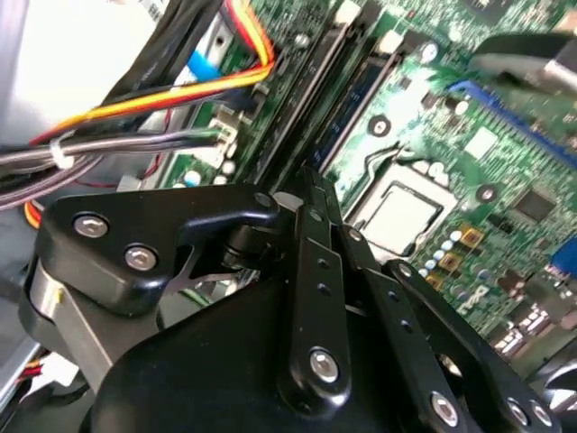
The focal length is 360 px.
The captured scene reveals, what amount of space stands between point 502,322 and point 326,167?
0.176 m

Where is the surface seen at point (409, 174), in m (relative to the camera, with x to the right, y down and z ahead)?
(0.063, -0.020, 0.184)

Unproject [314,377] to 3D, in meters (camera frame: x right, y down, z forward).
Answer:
(0.005, 0.028, 0.061)

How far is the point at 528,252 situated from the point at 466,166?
0.253 feet

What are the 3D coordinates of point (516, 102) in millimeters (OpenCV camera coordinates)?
(92, -45, 142)

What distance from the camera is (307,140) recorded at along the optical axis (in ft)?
0.576

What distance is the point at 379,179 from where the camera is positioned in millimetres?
186

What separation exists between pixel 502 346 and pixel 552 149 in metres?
0.142

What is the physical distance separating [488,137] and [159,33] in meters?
0.162

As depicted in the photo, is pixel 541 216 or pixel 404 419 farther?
pixel 541 216

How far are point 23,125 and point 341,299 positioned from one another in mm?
192

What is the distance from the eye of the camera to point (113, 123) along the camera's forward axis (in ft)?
0.393

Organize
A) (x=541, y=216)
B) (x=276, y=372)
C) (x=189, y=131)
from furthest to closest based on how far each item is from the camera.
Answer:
(x=541, y=216), (x=189, y=131), (x=276, y=372)

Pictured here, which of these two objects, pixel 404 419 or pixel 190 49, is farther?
pixel 190 49

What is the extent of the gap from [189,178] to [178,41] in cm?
7.7

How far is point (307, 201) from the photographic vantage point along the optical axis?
142mm

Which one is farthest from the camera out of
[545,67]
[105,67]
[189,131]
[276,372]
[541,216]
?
[541,216]

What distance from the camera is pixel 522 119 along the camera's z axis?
160mm

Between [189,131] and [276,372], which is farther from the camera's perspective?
[189,131]

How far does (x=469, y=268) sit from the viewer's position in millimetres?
220

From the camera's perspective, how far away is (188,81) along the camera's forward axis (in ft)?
0.421

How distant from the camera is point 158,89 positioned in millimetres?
116

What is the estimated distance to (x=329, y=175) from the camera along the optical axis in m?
0.186
